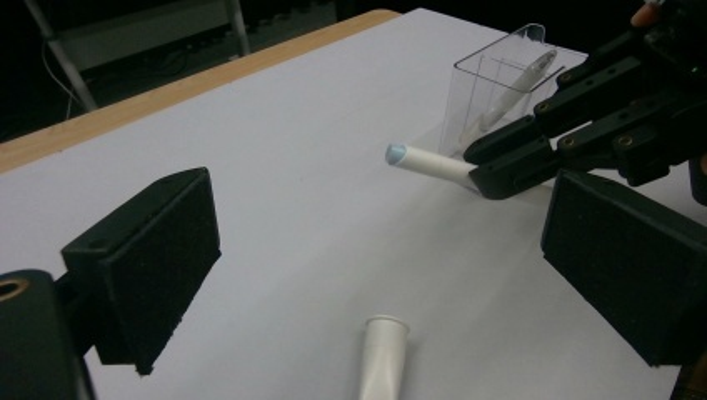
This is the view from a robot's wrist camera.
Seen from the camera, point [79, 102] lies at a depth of 156.7 cm.
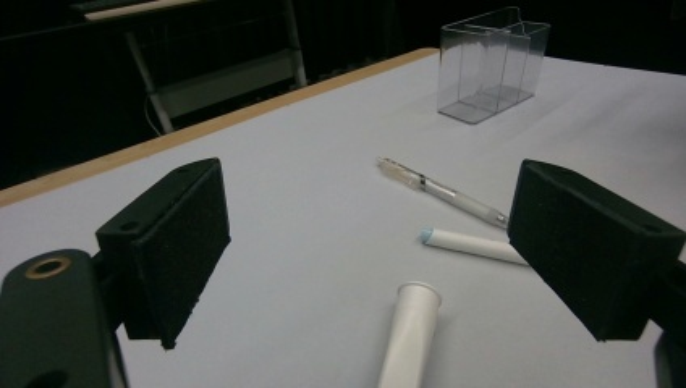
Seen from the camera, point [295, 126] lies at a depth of 46.2 cm.
